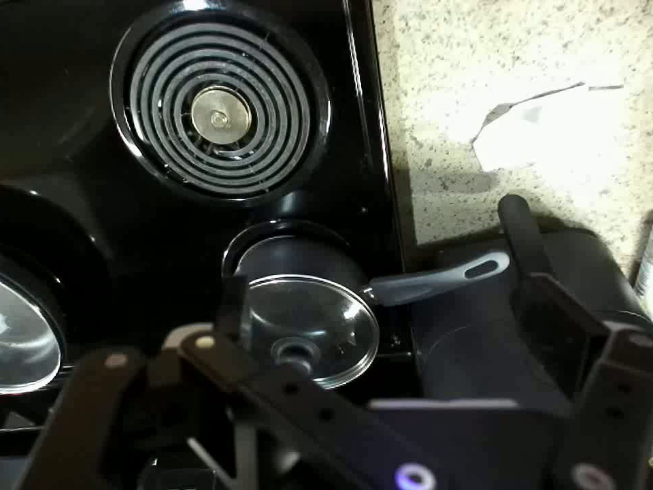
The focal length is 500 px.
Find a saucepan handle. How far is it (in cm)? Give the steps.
Position in the image: (392, 290)
Endpoints: (365, 297), (508, 263)
Apparent size = √((508 - 365)² + (297 - 263)²) = 147 px
Physical size ≈ 15.2 cm
Depth = focal length × physical size / apparent size = 500 × 15.2 / 147 = 51.7 cm
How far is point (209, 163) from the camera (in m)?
0.552
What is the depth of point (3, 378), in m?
0.721
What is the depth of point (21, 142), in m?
0.576
